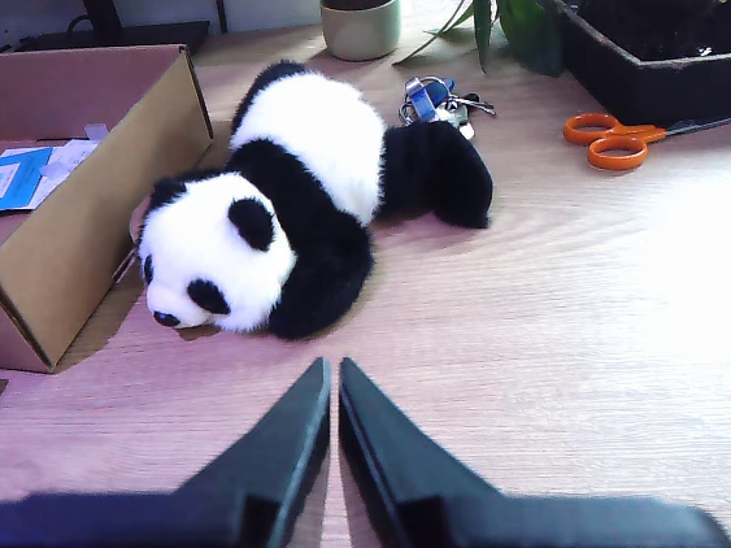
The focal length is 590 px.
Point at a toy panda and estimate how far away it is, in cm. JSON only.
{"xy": [290, 211], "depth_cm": 26.8}
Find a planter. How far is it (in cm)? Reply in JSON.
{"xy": [640, 42], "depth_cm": 38.7}
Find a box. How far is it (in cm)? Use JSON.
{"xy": [69, 249], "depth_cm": 26.9}
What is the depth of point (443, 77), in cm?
44.5
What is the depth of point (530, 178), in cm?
33.4
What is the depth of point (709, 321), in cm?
24.3
